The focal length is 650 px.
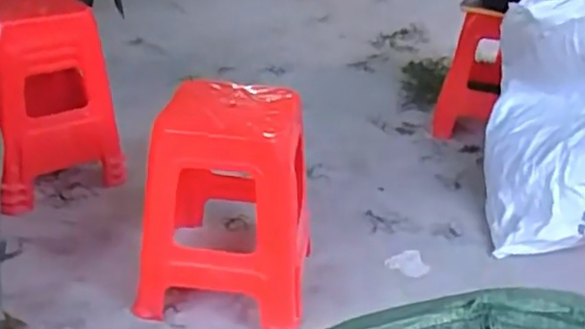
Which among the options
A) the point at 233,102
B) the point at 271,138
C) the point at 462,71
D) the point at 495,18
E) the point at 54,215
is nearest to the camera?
the point at 271,138

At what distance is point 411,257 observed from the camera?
191.8cm

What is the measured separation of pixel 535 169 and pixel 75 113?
140.9 cm

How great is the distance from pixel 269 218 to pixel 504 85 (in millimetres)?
1090

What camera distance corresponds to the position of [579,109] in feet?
6.643

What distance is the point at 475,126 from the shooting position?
2.526 meters

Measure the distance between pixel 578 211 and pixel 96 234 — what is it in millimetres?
1399

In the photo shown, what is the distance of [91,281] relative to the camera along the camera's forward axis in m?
1.697

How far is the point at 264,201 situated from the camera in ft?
4.768

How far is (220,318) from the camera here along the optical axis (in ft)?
5.199

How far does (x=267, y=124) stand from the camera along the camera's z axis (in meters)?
1.384

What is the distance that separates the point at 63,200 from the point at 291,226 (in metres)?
0.906

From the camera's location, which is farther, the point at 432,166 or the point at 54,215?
the point at 432,166

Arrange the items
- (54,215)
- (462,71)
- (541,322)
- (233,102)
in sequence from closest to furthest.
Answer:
1. (541,322)
2. (233,102)
3. (54,215)
4. (462,71)

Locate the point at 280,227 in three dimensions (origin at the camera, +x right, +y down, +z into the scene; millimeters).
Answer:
(-28, 145, 1503)

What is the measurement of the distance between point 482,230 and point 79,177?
1.288 m

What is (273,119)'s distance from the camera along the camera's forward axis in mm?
1452

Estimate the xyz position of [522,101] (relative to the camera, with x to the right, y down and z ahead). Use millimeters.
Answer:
(740, -203, 2125)

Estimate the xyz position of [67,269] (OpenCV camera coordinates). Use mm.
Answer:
(-606, 284, 1748)

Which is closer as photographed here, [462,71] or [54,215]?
[54,215]

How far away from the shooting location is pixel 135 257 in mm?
1867

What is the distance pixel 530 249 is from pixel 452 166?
589mm

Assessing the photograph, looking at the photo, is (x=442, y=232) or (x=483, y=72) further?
(x=483, y=72)
